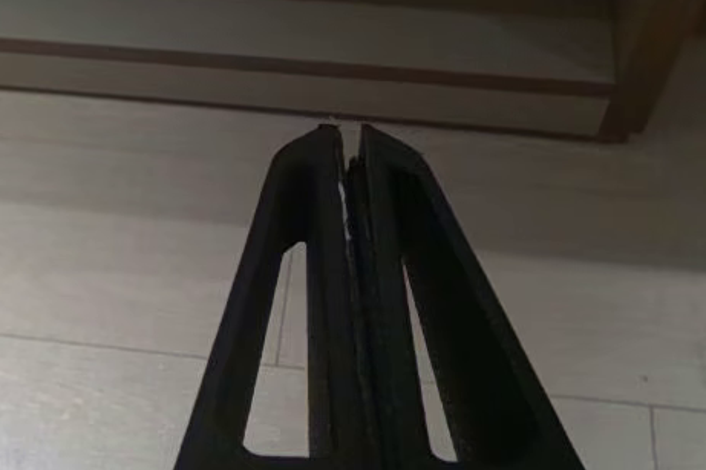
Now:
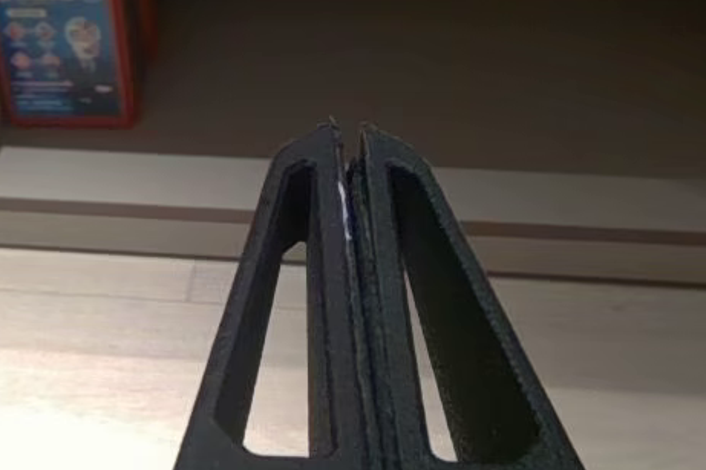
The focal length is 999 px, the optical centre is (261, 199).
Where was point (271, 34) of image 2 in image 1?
out of view
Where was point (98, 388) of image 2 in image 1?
out of view
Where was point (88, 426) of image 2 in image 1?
out of view
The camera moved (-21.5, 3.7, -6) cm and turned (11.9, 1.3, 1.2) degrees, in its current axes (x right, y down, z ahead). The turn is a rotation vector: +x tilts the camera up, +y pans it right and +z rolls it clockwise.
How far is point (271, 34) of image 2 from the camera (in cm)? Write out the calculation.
Match in image 1: out of view, so can't triangulate
Estimated depth ~ 113.8 cm
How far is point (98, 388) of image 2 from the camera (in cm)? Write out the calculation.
Match in image 1: out of view, so can't triangulate
Estimated depth ~ 89.1 cm
